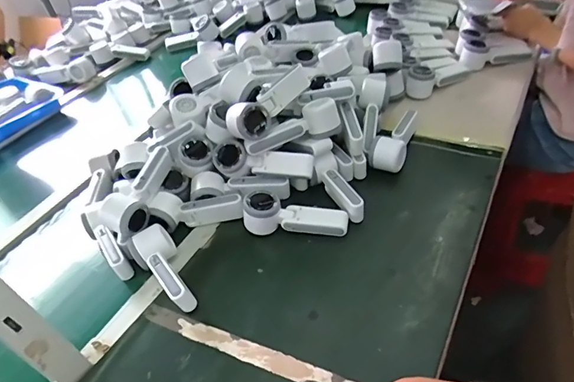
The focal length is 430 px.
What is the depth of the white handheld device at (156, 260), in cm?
64.1
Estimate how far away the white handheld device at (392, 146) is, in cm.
80.6
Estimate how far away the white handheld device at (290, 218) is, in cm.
68.4
